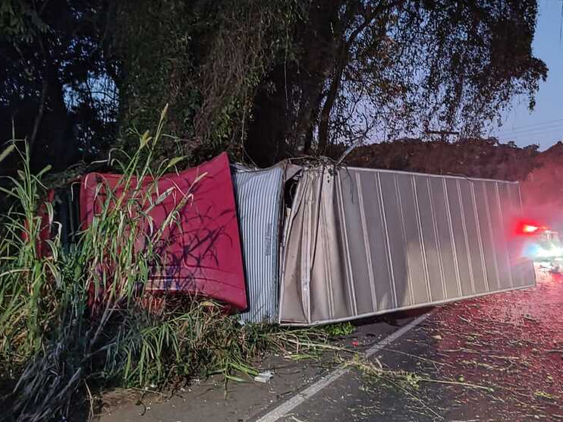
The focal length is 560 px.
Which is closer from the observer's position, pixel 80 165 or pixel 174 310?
pixel 174 310

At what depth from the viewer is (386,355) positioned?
6.90m

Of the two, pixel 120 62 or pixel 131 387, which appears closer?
pixel 131 387

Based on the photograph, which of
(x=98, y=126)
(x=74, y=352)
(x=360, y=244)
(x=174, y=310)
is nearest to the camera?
(x=74, y=352)

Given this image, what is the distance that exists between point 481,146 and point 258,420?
13.7 meters

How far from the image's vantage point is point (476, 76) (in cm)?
1343

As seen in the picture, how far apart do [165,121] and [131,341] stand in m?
4.47

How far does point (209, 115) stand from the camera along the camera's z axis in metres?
8.99

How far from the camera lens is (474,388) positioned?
570cm

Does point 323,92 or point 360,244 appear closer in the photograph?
point 360,244

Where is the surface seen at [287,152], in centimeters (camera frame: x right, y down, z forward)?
(13, -122, 1184)

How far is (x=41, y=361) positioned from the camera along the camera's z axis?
4.61 m

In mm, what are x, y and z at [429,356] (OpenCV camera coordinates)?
(1845, 1816, 6944)

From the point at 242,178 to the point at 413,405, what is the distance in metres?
4.00

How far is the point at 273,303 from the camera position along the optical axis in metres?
7.34

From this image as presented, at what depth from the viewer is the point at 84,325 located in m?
5.39

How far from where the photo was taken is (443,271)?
9.00 m

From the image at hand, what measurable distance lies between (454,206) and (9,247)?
6.75m

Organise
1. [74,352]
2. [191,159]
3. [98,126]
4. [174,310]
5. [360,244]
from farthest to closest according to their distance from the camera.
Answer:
[98,126] → [191,159] → [360,244] → [174,310] → [74,352]

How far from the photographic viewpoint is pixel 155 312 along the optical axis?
5.71 meters

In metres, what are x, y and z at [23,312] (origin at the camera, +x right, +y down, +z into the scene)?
(-2.13, 0.84, 4.84)

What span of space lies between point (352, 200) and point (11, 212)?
424 centimetres

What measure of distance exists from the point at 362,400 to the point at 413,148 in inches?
446
